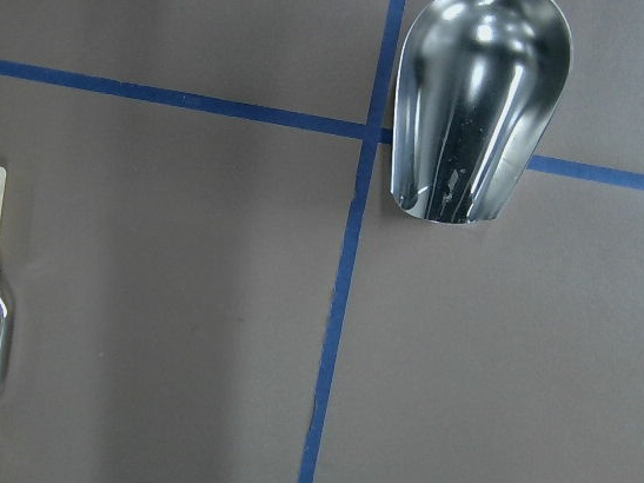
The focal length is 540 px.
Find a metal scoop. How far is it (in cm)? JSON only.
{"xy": [485, 58], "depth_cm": 31.9}
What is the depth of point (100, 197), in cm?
36.5
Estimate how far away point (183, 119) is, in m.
0.360
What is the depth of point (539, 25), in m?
0.311
